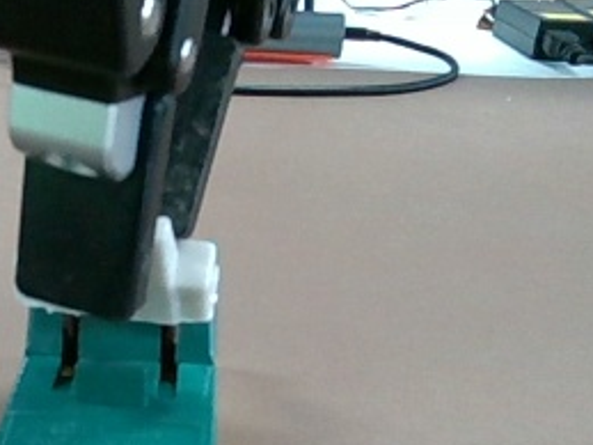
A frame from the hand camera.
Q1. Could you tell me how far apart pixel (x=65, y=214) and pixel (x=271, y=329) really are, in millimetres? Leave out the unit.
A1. 133

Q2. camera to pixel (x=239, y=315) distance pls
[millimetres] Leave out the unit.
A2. 283

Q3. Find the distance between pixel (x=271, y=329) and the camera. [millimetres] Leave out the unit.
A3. 276

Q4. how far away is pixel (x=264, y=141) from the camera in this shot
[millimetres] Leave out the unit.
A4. 461

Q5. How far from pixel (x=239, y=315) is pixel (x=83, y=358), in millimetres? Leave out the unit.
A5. 102

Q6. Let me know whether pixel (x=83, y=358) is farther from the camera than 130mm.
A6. Yep

